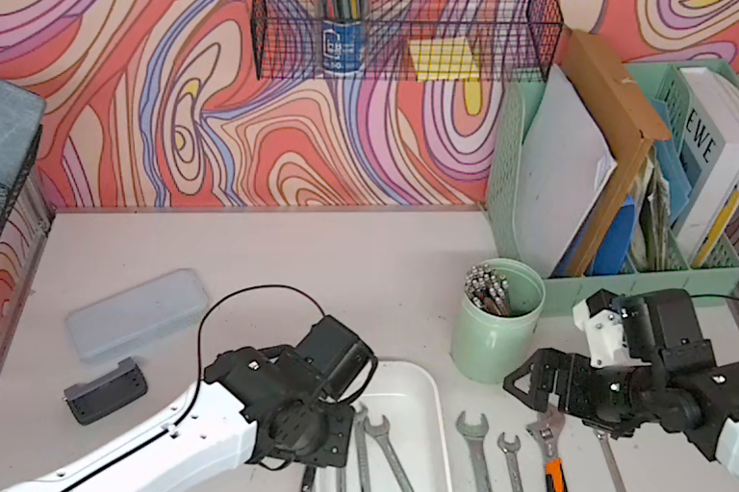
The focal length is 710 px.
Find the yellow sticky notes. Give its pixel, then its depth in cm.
(448, 60), 93.3 cm
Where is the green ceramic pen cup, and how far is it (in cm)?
(496, 330), 93.6 cm
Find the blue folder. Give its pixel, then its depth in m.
(612, 251), 1.020 m
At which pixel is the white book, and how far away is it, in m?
(726, 143), 0.937 m
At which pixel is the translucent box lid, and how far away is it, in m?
(136, 315), 1.117 m
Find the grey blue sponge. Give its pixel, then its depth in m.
(3, 125), 0.820 m
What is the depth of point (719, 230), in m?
1.04
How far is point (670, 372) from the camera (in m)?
0.63
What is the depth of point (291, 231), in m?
1.26
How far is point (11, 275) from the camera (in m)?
1.17
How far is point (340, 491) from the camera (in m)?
0.91
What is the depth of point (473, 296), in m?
0.90
